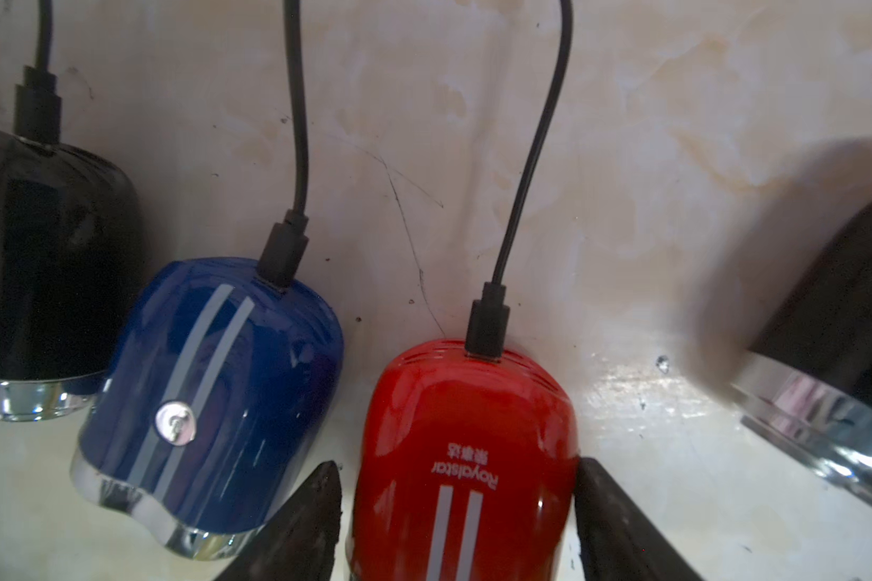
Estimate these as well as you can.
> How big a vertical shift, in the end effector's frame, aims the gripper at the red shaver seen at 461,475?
up: 0.016 m
